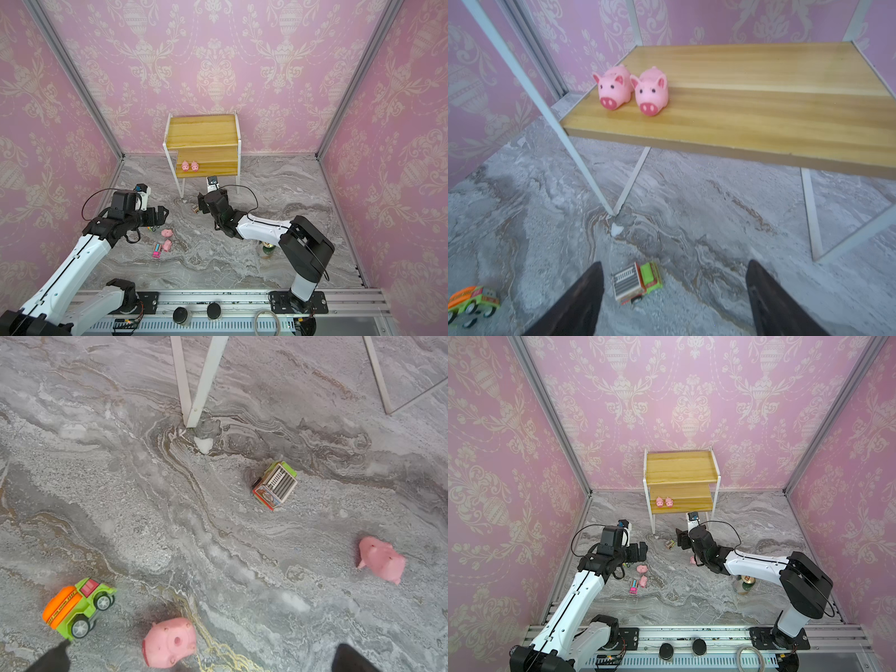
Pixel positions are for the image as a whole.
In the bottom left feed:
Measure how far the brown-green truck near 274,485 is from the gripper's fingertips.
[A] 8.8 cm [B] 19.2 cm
B
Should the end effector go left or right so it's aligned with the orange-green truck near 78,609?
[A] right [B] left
B
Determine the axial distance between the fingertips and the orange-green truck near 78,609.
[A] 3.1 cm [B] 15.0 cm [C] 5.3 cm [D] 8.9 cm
D
